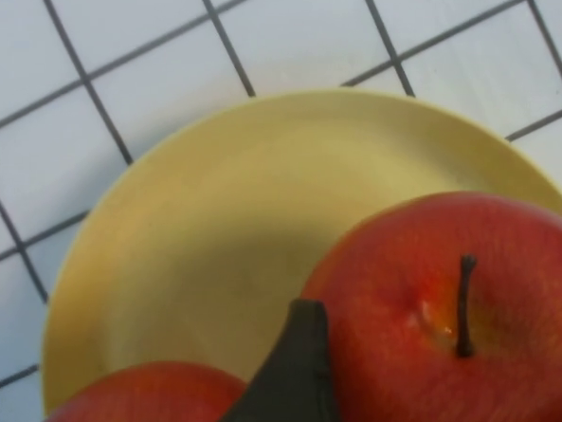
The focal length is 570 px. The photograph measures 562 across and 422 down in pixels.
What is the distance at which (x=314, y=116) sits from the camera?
0.19 metres

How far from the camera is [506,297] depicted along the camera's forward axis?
0.10 meters

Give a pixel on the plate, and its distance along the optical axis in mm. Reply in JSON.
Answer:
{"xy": [230, 225], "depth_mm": 203}

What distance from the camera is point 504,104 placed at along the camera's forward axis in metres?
0.20

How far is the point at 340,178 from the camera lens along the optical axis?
0.20 metres

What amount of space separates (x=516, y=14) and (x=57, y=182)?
0.17 metres

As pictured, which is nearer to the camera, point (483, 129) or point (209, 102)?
point (483, 129)

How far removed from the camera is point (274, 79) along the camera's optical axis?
0.666 ft

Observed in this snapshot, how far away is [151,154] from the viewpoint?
188mm

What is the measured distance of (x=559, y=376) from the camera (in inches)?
3.46

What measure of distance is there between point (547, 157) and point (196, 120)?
4.81 inches

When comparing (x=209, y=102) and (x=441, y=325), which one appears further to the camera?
(x=209, y=102)

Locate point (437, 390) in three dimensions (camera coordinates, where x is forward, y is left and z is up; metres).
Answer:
(0.090, -0.025, -0.028)

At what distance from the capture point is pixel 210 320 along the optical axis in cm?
20.5

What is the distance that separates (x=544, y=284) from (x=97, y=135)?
6.35 inches

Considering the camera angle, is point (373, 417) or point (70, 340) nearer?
point (373, 417)

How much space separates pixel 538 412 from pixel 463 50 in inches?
5.64

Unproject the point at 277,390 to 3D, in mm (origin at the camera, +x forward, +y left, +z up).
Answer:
(82, 1, -26)
